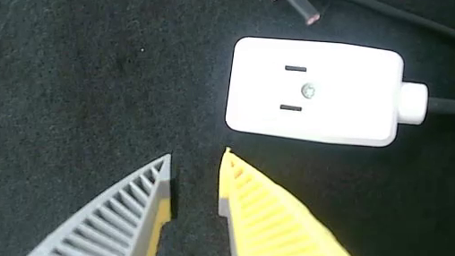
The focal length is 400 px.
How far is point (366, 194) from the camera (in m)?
0.13
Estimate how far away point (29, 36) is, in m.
0.17
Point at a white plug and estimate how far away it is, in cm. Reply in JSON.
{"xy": [321, 92], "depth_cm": 11.6}
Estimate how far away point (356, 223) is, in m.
0.13
